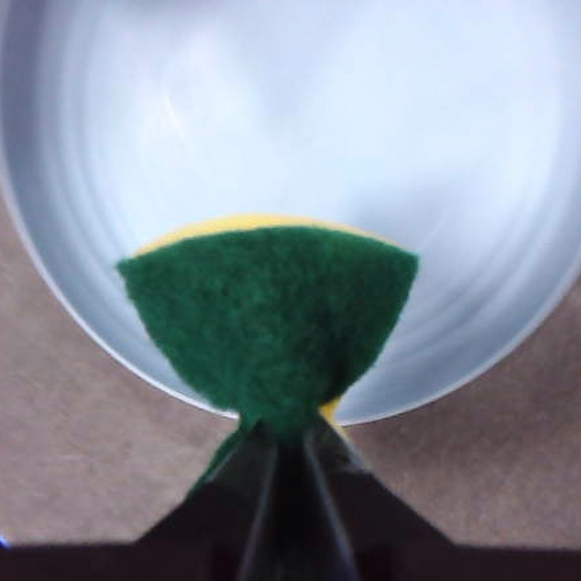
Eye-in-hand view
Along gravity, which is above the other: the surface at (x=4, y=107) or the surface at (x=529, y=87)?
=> Of the surface at (x=4, y=107) and the surface at (x=529, y=87), the surface at (x=529, y=87) is higher.
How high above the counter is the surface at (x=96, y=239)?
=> Relative to the counter, the height of the surface at (x=96, y=239) is 18 mm.
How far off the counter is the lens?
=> The camera is 240 mm above the counter.
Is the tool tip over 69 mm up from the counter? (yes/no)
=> Yes.
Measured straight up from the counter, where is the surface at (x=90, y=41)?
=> The surface at (x=90, y=41) is 19 mm above the counter.
